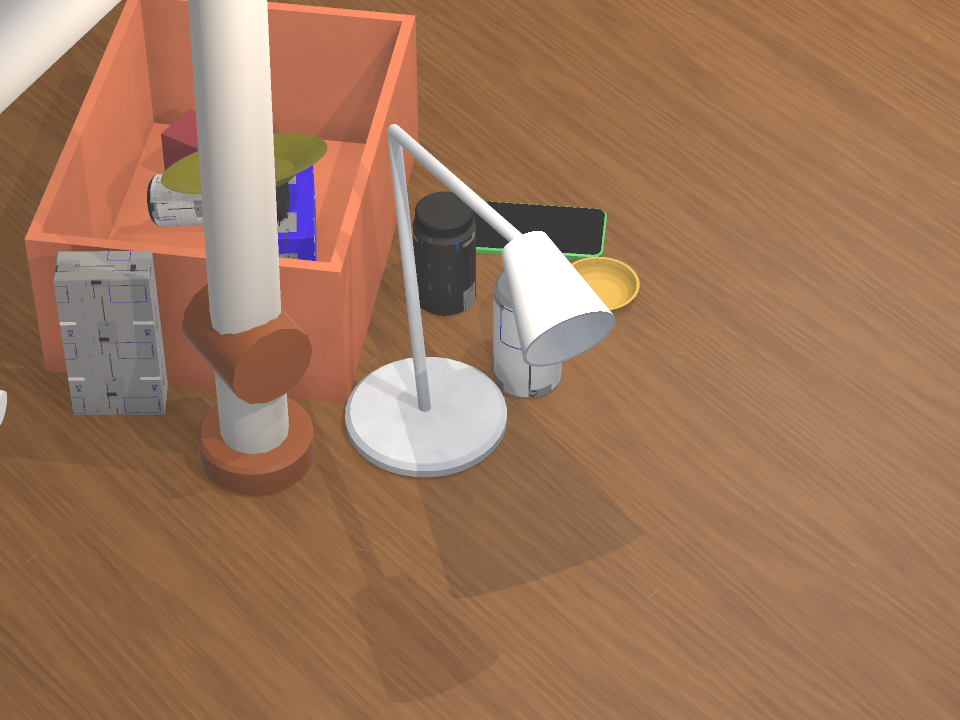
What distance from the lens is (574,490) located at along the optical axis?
8.001 ft

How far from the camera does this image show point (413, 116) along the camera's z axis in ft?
9.021

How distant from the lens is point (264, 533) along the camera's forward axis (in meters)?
2.400

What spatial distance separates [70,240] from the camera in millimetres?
2437

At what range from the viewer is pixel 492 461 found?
2.466 meters

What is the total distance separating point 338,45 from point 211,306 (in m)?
0.494

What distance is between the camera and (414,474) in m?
2.443

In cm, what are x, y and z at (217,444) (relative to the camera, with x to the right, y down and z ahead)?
(-24.4, 7.9, 243.4)

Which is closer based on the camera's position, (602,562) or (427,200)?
(602,562)

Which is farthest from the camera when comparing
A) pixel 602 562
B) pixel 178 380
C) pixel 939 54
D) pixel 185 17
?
pixel 939 54

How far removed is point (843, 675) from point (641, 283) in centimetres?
53.2

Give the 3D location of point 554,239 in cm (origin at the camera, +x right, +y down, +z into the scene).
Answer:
(7.6, -12.4, 268.2)

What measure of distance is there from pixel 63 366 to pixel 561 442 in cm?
49.3

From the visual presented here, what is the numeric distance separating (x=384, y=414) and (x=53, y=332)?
33.1 cm

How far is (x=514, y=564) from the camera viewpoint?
2372 mm

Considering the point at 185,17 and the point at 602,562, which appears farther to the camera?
the point at 185,17

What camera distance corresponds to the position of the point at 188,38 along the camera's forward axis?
2.741m
